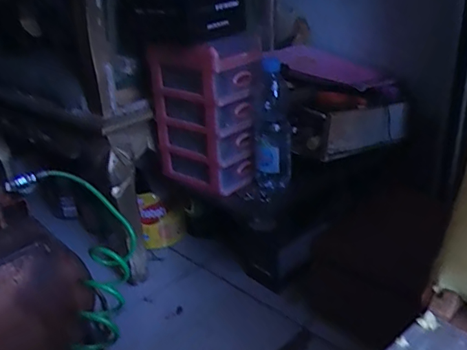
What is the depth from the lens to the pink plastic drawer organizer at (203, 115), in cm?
92.2
